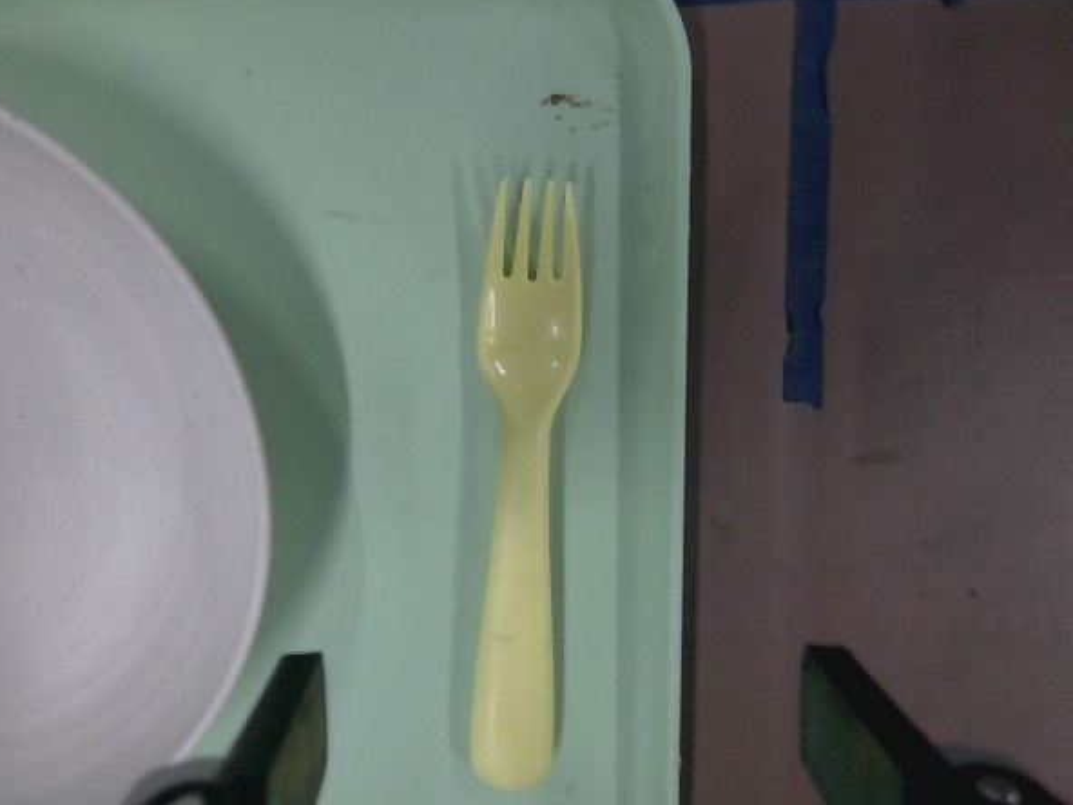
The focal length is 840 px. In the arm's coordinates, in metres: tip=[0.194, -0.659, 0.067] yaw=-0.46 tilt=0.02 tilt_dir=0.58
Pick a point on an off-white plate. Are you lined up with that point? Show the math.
Off-white plate: at (91, 486)
Where the gripper would land: (543, 581)
Gap right in the image ≈ -0.114 m
Gap up in the image ≈ 0.027 m
Image right, in the arm's axes = (cos(yaw), sin(yaw)) = (cos(-0.46), sin(-0.46)) = (0.896, -0.444)
Image up, in the arm's axes = (-sin(yaw), cos(yaw)) = (0.444, 0.896)
Move = gap right × image right + gap up × image up = -0.114 × (0.896, -0.444) + 0.027 × (0.444, 0.896) = (-0.090, 0.075) m
Goal = tip + move = (0.194, -0.659) + (-0.090, 0.075) = (0.104, -0.584) m
Distance to move = √((-0.090)² + 0.075²) = 0.117 m
Lined up (within 0.02 m)? 0.117 ≥ 0.02, so no
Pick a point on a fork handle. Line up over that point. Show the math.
Fork handle: at (512, 742)
Where the gripper would land: (543, 581)
Gap right in the image ≈ -0.009 m
Gap up in the image ≈ -0.045 m
Image right, in the arm's axes = (cos(yaw), sin(yaw)) = (cos(-0.46), sin(-0.46)) = (0.896, -0.444)
Image up, in the arm's axes = (-sin(yaw), cos(yaw)) = (0.444, 0.896)
Move = gap right × image right + gap up × image up = -0.009 × (0.896, -0.444) + (-0.045) × (0.444, 0.896) = (-0.028, -0.036) m
Goal = tip + move = (0.194, -0.659) + (-0.028, -0.036) = (0.166, -0.695) m
Distance to move = √((-0.028)² + (-0.036)²) = 0.046 m
Lined up before moving (within 0.02 m)? 0.046 ≥ 0.02, so no
